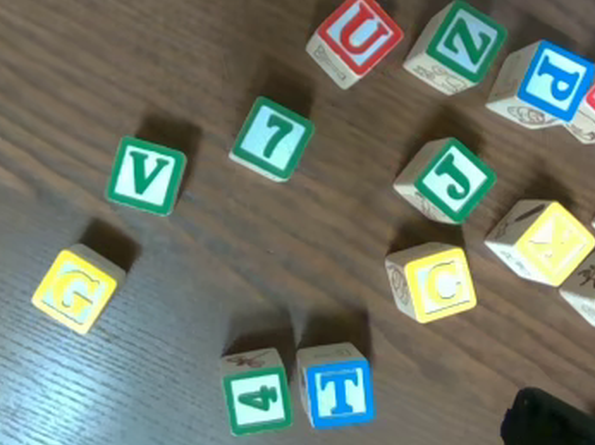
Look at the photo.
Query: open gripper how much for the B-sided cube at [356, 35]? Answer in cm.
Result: Close to 3.6 cm.
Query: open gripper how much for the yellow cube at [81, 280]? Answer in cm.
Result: Close to 3.0 cm.
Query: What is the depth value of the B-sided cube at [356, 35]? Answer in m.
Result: Close to 0.255 m.
